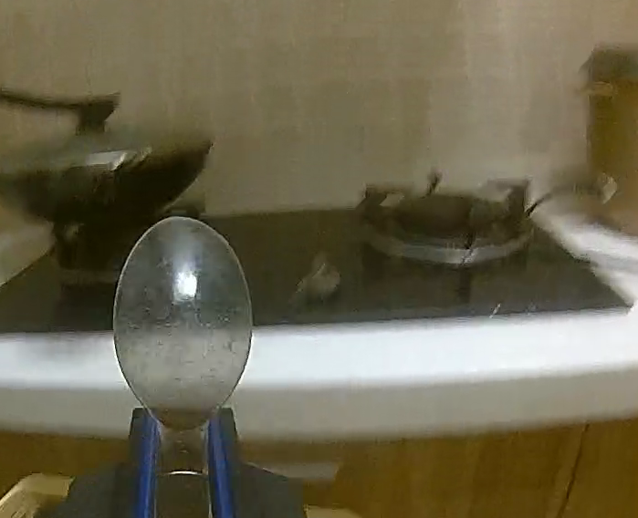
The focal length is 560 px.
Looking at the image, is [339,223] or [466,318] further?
[339,223]

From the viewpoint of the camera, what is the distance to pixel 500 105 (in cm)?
92.3

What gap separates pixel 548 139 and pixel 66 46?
0.875 meters

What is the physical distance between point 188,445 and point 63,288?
0.573 metres

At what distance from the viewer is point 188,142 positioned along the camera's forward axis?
25.83 inches

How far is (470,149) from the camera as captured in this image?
0.949 metres

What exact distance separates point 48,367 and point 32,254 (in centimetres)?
41.9

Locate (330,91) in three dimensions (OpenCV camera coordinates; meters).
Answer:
(0.028, -0.280, 0.922)

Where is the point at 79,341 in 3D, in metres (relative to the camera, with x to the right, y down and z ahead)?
(-0.226, 0.078, 0.496)

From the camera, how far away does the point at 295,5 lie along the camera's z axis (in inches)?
34.37

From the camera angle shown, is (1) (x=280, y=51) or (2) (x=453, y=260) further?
(1) (x=280, y=51)

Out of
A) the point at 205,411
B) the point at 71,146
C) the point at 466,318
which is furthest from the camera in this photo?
the point at 71,146

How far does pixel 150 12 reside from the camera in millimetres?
872

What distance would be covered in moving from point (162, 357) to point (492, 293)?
1.525 ft

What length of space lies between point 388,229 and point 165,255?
1.916ft

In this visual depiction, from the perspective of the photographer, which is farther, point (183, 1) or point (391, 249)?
point (183, 1)

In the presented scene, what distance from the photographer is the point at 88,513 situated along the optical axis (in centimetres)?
8.3

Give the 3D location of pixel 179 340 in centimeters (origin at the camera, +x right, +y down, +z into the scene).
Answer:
(-3.2, 1.9, 12.7)

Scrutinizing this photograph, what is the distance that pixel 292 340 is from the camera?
0.479m

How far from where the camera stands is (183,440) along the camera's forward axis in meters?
0.122

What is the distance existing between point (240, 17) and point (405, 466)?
0.744 meters

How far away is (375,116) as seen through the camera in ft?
3.070

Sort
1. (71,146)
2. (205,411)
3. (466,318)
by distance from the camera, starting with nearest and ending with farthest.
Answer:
(205,411) → (466,318) → (71,146)
